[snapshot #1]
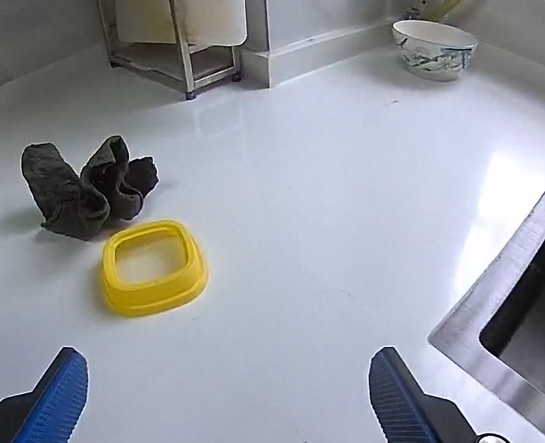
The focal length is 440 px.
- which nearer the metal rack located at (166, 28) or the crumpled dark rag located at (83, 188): crumpled dark rag
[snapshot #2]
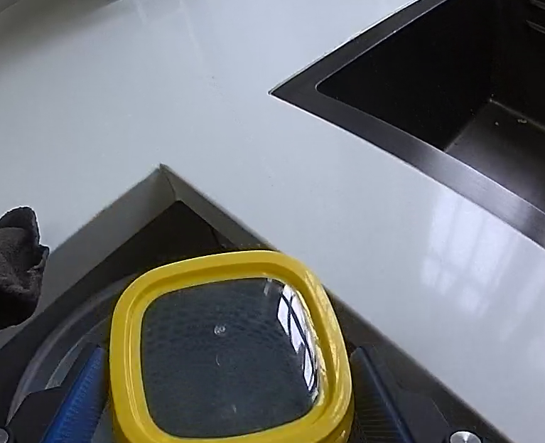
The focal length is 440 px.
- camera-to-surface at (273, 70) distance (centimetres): 33.6
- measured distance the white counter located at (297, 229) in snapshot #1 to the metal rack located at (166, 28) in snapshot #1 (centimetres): 31.1
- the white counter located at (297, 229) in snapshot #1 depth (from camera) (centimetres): 31.9
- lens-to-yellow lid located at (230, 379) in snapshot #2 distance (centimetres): 10.7
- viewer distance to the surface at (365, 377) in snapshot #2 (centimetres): 10.1
